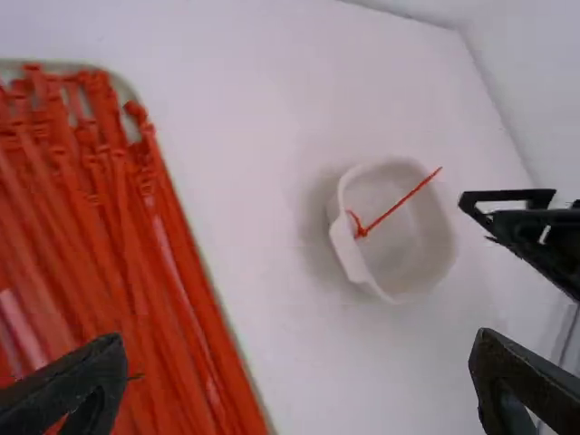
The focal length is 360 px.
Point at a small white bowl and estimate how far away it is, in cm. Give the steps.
Position in the image: (405, 256)
Edges: (375, 164), (406, 301)
Apparent size = √((406 - 375)² + (301 - 164)²) = 140 px
Real size ≈ 15.4 cm
Distance = focal length × real size / apparent size = 360 × 15.4 / 140 = 39.6 cm
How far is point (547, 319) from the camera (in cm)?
64.4
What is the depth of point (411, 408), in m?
0.357
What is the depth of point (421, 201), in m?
0.453
